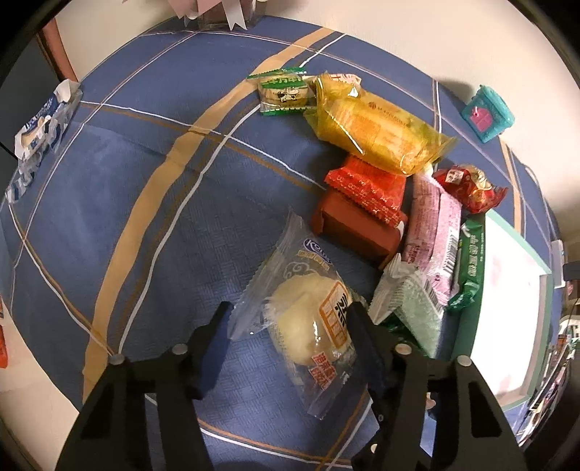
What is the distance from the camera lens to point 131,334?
13.0cm

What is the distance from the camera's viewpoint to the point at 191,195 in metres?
0.16

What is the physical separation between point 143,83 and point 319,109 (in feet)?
0.84

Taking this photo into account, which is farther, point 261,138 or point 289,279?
point 261,138

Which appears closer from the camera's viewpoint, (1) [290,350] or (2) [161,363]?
(2) [161,363]

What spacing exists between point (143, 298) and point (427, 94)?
0.45 meters

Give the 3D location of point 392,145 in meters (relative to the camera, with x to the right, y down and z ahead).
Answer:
(0.068, -0.068, 0.124)

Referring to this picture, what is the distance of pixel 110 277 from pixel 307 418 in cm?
19.1

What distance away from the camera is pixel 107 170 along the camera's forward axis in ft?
0.51

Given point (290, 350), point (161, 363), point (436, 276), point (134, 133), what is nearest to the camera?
point (161, 363)

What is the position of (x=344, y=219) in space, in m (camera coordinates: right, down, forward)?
(0.037, -0.020, 0.146)

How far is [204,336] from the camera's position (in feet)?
0.26

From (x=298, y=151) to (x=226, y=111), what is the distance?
8.6cm

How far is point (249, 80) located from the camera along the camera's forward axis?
0.20 meters

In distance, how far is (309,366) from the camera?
10.6cm

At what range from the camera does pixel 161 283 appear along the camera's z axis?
14.3 cm

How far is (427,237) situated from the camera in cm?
14.7

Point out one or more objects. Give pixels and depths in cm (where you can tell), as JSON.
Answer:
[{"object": "blue plaid cloth", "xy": [148, 199], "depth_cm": 15.5}, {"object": "clear wrapper", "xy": [311, 326]}]
